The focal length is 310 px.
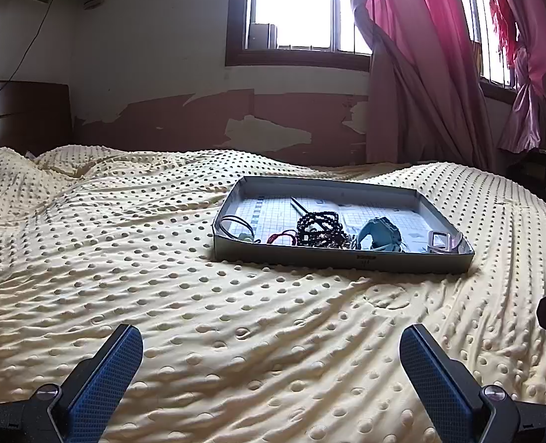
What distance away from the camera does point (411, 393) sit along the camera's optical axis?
0.17m

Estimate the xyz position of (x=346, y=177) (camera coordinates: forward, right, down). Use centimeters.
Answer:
(100.9, 25.0, -15.0)

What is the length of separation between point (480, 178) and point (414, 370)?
0.80m

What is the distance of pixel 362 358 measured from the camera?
21.3 centimetres

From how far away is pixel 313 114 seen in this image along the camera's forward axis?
1260 mm

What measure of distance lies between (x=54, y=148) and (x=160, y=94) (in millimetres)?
579

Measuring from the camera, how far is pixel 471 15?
1.10m

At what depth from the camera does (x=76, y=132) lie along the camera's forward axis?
1337 millimetres

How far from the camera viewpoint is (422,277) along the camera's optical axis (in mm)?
334

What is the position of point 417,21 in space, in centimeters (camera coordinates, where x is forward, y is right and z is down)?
(100.2, 62.5, -87.9)

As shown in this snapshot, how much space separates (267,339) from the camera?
0.22m

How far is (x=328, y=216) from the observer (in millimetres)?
432

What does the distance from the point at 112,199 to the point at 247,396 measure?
1.406ft

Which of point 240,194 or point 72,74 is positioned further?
point 72,74

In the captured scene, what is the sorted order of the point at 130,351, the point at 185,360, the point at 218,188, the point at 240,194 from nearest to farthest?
the point at 130,351 → the point at 185,360 → the point at 240,194 → the point at 218,188

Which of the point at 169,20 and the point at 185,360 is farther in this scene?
the point at 169,20

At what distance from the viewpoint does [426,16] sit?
38.00 inches

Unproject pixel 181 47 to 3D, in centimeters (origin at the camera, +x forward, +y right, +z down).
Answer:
(120.7, -41.8, -81.6)

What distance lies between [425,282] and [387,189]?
0.28 meters

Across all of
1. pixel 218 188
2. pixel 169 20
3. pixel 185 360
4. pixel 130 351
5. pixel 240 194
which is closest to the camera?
pixel 130 351

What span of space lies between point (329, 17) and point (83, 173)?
128.2 cm

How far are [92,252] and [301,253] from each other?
9.60 inches

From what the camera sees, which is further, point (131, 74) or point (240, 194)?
point (131, 74)
